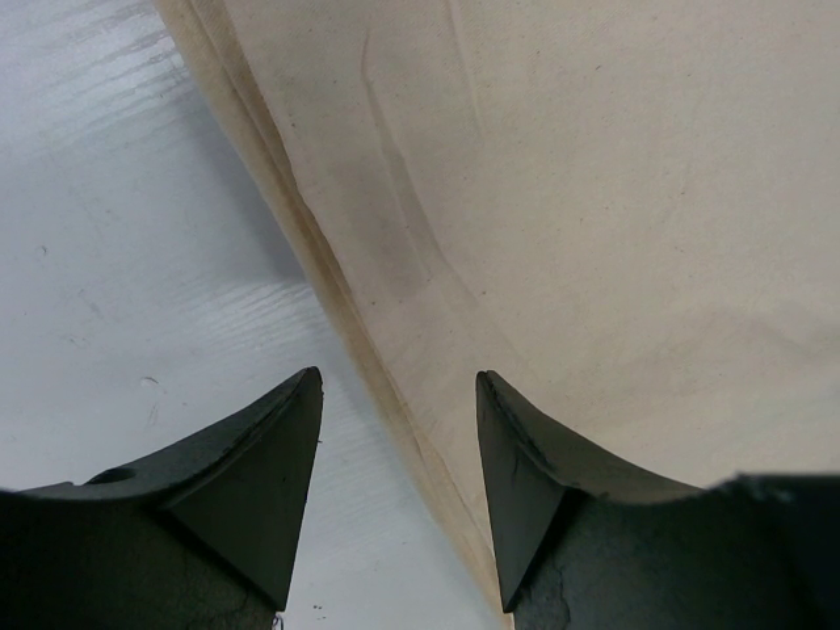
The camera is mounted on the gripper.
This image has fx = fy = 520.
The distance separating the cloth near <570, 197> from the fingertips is 8.9cm.
